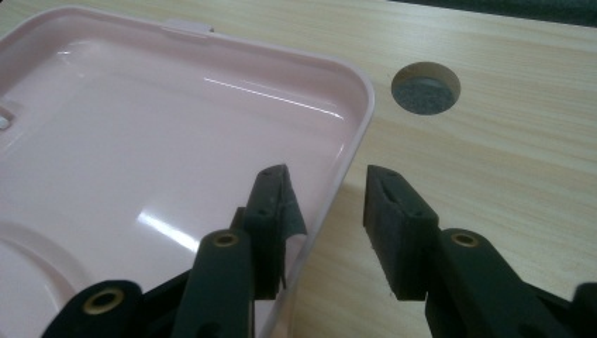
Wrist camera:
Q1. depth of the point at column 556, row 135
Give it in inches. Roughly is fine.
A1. 8 in

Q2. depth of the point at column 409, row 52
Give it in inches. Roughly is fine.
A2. 10 in

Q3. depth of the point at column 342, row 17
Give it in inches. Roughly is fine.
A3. 11 in

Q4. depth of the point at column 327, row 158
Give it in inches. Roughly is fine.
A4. 6 in

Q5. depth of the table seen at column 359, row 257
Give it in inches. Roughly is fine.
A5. 8 in

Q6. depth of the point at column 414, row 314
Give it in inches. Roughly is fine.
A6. 7 in

